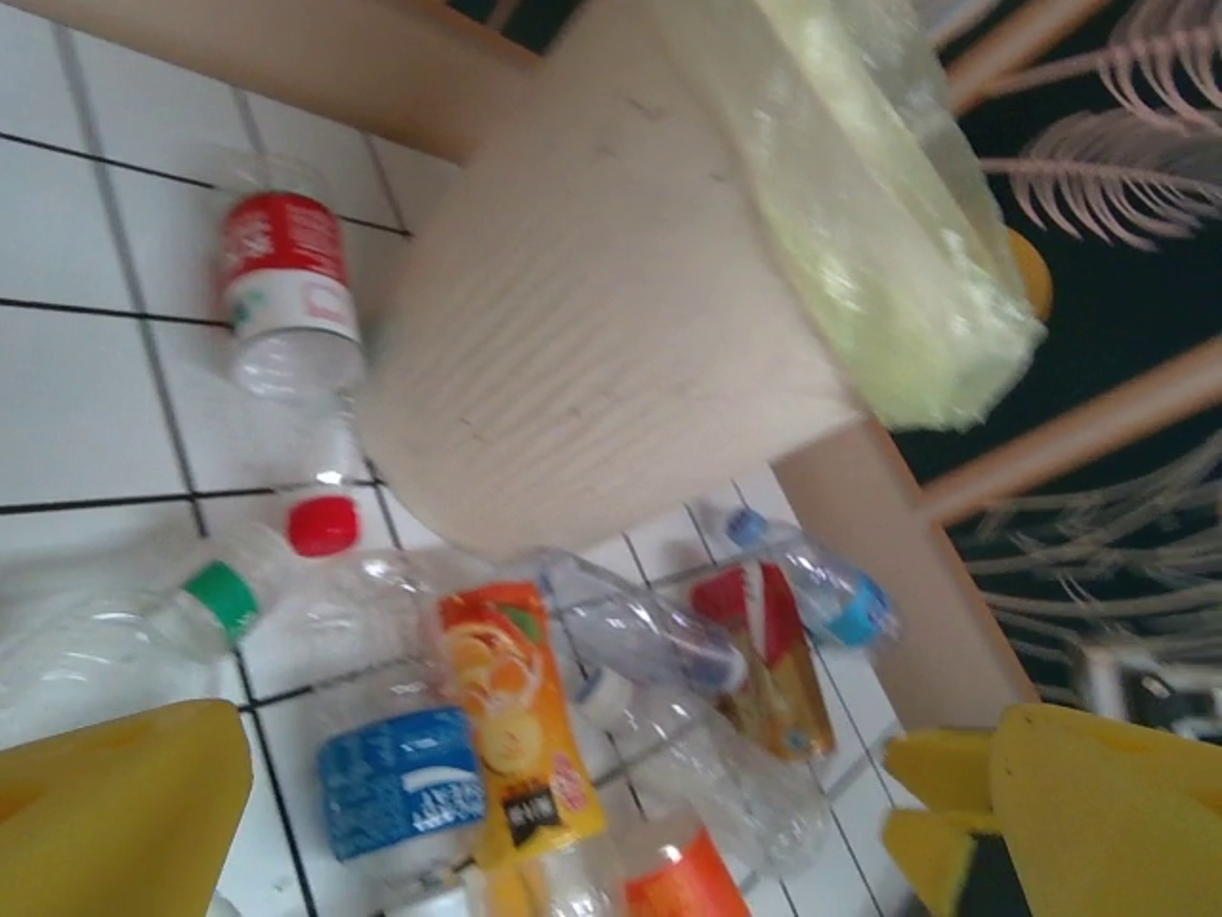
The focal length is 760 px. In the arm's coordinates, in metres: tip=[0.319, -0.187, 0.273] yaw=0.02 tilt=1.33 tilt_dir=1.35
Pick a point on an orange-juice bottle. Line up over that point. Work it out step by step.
Orange-juice bottle: pixel (518, 726)
Where the gripper would land: below the image
Error right in the image ≈ 0.133 m
Error up in the image ≈ 0.111 m
Image right, in the arm's axes = (cos(yaw), sin(yaw)) = (cos(0.02), sin(0.02)) = (1.000, 0.020)
Image up, in the arm's axes = (-sin(yaw), cos(yaw)) = (-0.020, 1.000)
Move = error right * image right + error up * image up = 0.133 * (1.000, 0.020) + 0.111 * (-0.020, 1.000) = (0.131, 0.114) m
Target = tip + move = (0.319, -0.187) + (0.131, 0.114) = (0.450, -0.073) m
Length of the move = sqrt(0.131^2 + 0.114^2) = 0.174 m
Already lined up (within 0.02 m)? 0.174 >= 0.02, so no
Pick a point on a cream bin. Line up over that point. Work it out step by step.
Cream bin: pixel (594, 365)
Where the gripper would land: below the image
Error right in the image ≈ 0.076 m
Error up in the image ≈ 0.224 m
Image right, in the arm's axes = (cos(yaw), sin(yaw)) = (cos(0.02), sin(0.02)) = (1.000, 0.020)
Image up, in the arm's axes = (-sin(yaw), cos(yaw)) = (-0.020, 1.000)
Move = error right * image right + error up * image up = 0.076 * (1.000, 0.020) + 0.224 * (-0.020, 1.000) = (0.072, 0.226) m
Target = tip + move = (0.319, -0.187) + (0.072, 0.226) = (0.391, 0.039) m
Length of the move = sqrt(0.072^2 + 0.226^2) = 0.237 m
Already lined up (within 0.02 m)? 0.237 >= 0.02, so no
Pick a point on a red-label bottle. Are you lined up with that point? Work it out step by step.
Red-label bottle: pixel (289, 287)
Where the gripper would land: below the image
Error right in the image ≈ -0.036 m
Error up in the image ≈ 0.276 m
Image right, in the arm's axes = (cos(yaw), sin(yaw)) = (cos(0.02), sin(0.02)) = (1.000, 0.020)
Image up, in the arm's axes = (-sin(yaw), cos(yaw)) = (-0.020, 1.000)
Move = error right * image right + error up * image up = -0.036 * (1.000, 0.020) + 0.276 * (-0.020, 1.000) = (-0.042, 0.275) m
Target = tip + move = (0.319, -0.187) + (-0.042, 0.275) = (0.277, 0.088) m
Length of the move = sqrt((-0.042)^2 + 0.275^2) = 0.278 m
Lined up (within 0.02 m)? 0.278 >= 0.02, so no
